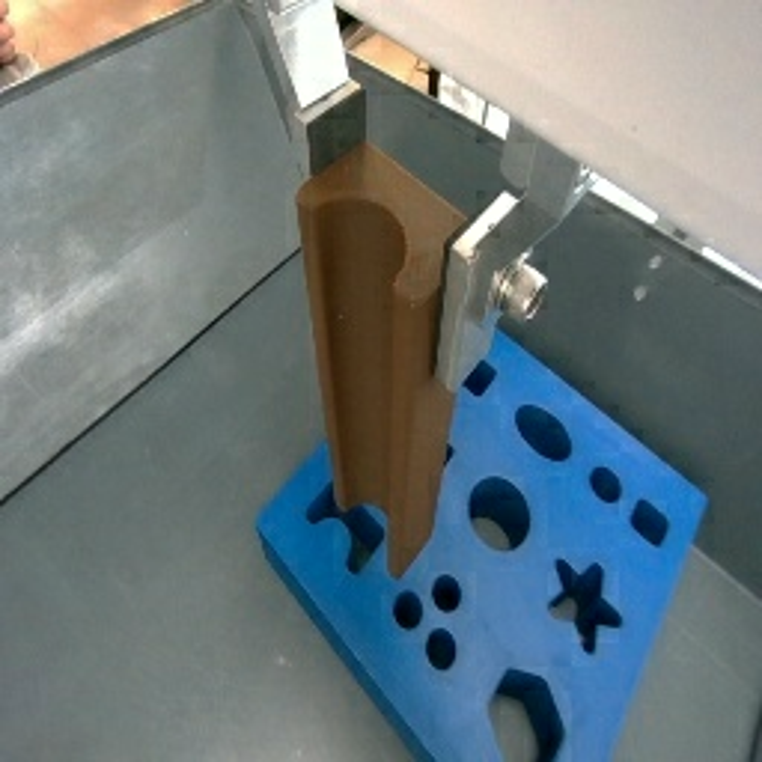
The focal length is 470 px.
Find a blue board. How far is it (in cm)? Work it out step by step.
Position in the image: (546, 578)
Edges: (362, 680), (656, 456)
Apparent size = √((656 − 362)² + (680 − 456)²) = 370 px
Real size ≈ 24.5 cm
Distance = focal length × real size ÷ apparent size = 470 × 24.5 ÷ 370 = 31.1 cm
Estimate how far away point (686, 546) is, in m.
0.31
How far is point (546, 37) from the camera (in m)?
0.07
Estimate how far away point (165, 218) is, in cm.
44.9
